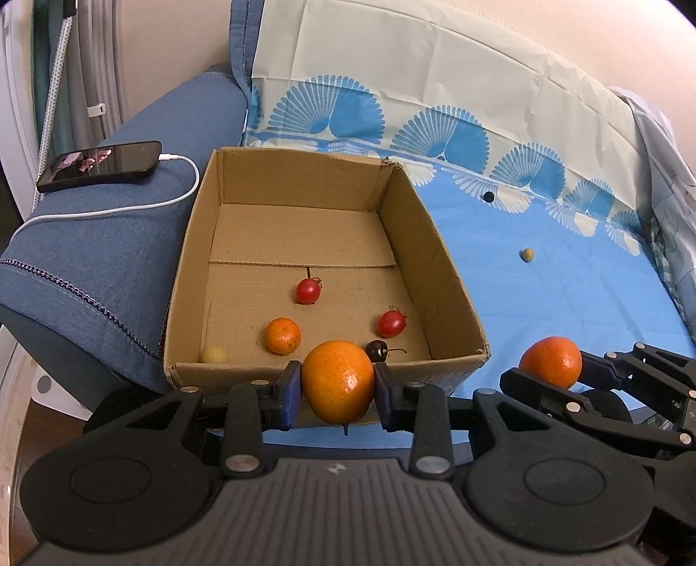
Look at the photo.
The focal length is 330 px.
Query: Depth estimate for the spot at column 423, row 61, please. Answer in m. Tell me briefly.
Result: 0.591 meters or so.
Query: How far off is the spot at column 371, row 439 from the spot at column 322, row 450, in m? Tell me briefly.
Result: Around 0.055 meters, point to point.
Query: Judge whether the spot at column 235, row 462 lies more than 0.1 meters away from the camera.
Result: nope
Query: Would the spot at column 319, row 110 be more than 1 meter from the camera in this shot?
Result: nope
Query: What is the distance between the spot at column 319, row 110 and the spot at column 423, row 61, measured point to point, in m? Tell me briefly.
Result: Around 0.275 meters.
Query: Depth to the spot at column 300, row 446, please. Answer in m. Tell me briefly.
Result: 0.311 meters or so.
Query: How far away does the spot at column 371, row 439 sit from the point where this was shot, in m? Tell me briefly.
Result: Approximately 0.326 meters.
Query: is the spot at column 322, row 450 closer than 0.1 meters to the camera
Result: nope
